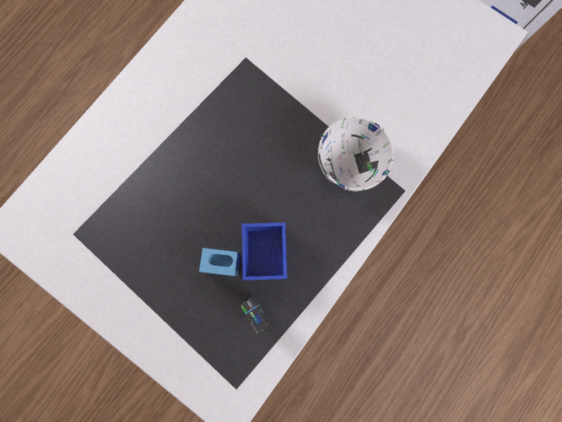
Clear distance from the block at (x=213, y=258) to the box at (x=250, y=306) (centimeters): 4.7
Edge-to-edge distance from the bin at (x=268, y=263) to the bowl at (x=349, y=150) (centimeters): 11.0
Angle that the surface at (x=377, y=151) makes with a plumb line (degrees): 35
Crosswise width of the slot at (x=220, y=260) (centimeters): 2.0
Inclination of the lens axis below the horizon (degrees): 81
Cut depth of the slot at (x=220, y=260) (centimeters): 2.4
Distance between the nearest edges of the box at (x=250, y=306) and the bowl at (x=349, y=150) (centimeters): 24.2
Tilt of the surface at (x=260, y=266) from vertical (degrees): 90
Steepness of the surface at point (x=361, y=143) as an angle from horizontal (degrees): 45
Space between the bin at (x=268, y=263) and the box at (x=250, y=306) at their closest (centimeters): 2.9
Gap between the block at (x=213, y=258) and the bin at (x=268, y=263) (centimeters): 0.9
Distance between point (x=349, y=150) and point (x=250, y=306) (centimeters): 35.1
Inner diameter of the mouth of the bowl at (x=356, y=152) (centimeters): 12.8
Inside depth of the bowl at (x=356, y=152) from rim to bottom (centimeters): 6.6
